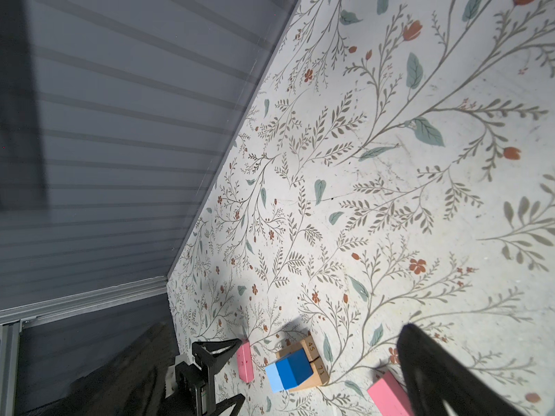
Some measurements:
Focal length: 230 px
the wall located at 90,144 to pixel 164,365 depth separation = 0.29 metres
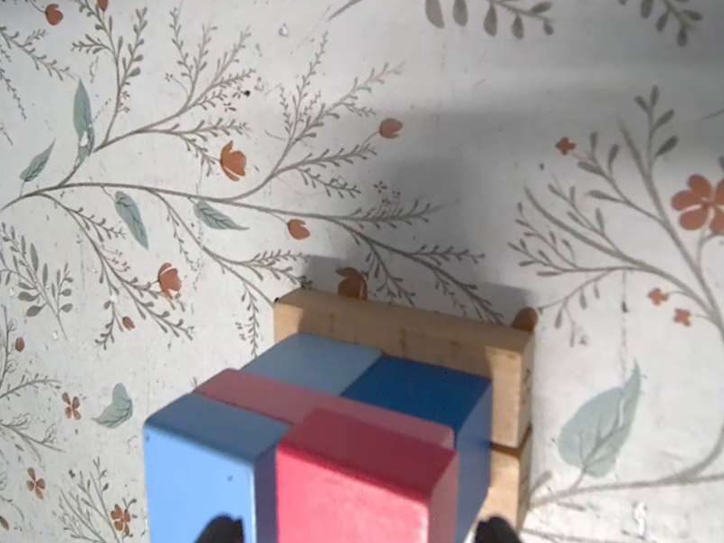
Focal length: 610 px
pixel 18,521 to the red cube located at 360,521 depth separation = 0.20 metres
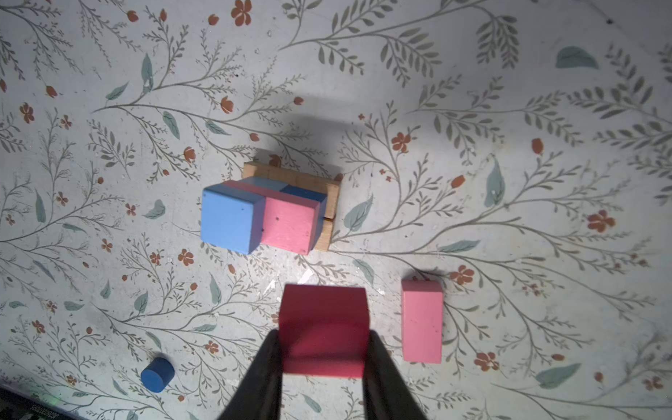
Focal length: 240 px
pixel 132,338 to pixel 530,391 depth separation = 0.06 metres
